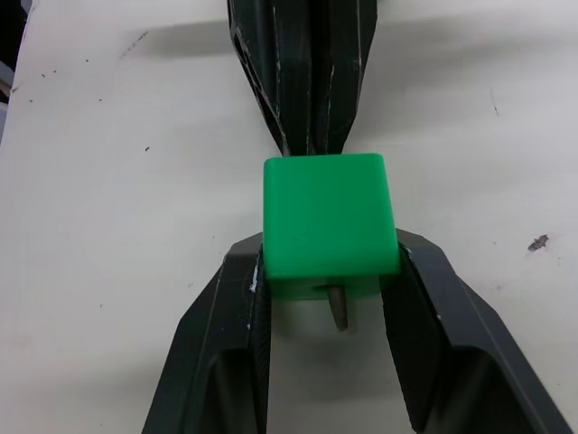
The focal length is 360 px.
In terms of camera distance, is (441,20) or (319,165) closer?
(319,165)

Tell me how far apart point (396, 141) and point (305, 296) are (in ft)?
0.198

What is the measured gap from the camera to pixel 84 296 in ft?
0.327

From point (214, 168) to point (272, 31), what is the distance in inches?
1.84

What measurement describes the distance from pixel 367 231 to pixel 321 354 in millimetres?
37

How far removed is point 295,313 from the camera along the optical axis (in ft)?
0.307

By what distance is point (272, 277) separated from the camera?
0.236 feet

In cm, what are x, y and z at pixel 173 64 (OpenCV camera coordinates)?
(-4.4, -5.7, 13.4)

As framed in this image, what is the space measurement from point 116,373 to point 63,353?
0.016m

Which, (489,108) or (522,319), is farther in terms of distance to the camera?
(489,108)

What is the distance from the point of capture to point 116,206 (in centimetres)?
11.0

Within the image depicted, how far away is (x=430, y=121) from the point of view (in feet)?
0.390

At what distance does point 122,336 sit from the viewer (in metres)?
0.095

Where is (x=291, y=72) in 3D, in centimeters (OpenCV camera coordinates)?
(0.1, -3.3, 8.4)

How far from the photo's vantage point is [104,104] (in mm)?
127

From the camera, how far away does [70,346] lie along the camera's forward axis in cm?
9.5

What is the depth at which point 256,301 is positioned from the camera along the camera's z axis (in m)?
0.066

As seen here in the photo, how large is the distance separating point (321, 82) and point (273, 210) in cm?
3.5

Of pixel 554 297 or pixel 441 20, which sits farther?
pixel 441 20

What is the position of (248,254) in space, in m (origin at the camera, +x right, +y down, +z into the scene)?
(-0.009, 0.009, 0.076)

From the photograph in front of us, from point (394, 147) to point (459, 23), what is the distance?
2.59 inches
